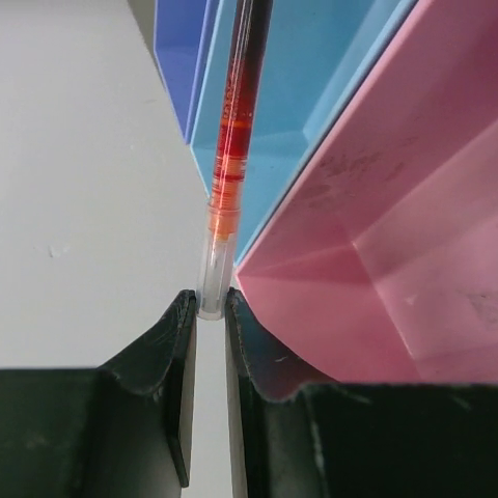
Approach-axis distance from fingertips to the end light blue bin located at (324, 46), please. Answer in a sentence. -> In the gripper's forward direction, the gap from the tips to the end light blue bin located at (324, 46) measures 10.5 centimeters.
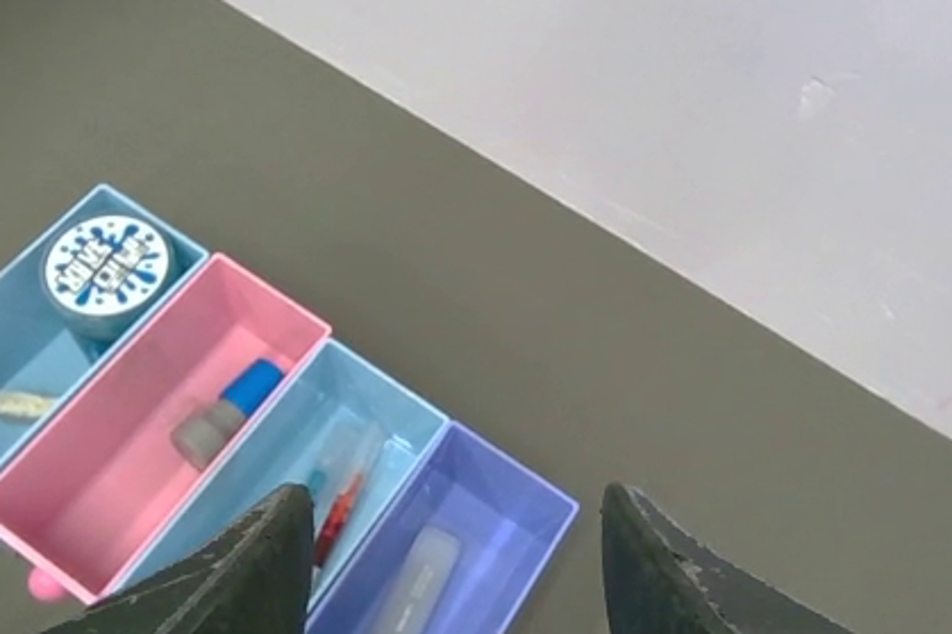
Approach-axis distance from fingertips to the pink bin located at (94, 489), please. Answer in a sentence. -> In the gripper's forward direction, the gap from the tips to the pink bin located at (94, 489) measures 17.6 centimeters.
